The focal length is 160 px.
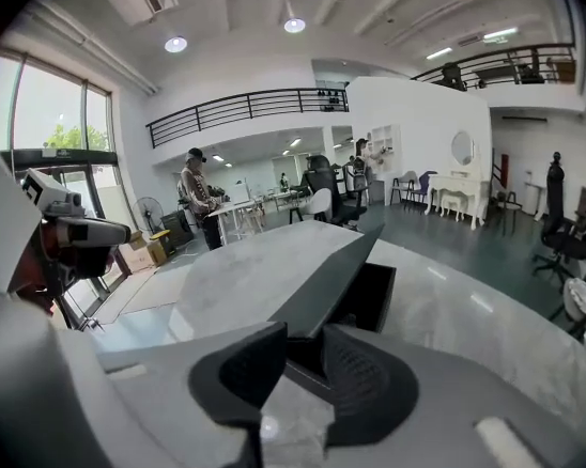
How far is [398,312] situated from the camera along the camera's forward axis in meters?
0.26

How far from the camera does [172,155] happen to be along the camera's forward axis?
12.527ft

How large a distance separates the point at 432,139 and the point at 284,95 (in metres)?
4.17

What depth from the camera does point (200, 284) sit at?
1.619ft

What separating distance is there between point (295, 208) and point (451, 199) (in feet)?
9.47

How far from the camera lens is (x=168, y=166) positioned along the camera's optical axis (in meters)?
4.68

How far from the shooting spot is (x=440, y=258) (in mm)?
1420

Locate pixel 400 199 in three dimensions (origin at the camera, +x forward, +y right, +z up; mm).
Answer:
(3583, 2726, 924)

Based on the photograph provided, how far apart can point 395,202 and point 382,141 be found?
1.60 meters

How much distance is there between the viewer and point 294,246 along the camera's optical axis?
636mm

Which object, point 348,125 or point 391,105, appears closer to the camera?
point 391,105

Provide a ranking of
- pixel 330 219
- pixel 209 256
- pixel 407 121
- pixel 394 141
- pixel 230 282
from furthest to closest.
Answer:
pixel 394 141 > pixel 407 121 > pixel 330 219 > pixel 209 256 > pixel 230 282

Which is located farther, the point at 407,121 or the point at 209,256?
the point at 407,121

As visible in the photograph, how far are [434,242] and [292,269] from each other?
2.28 m

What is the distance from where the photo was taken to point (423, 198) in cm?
291.8

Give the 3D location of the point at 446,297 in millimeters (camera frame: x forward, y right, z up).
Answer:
(244, 328, -134)

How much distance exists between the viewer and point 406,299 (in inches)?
10.89

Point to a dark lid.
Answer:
(326,271)
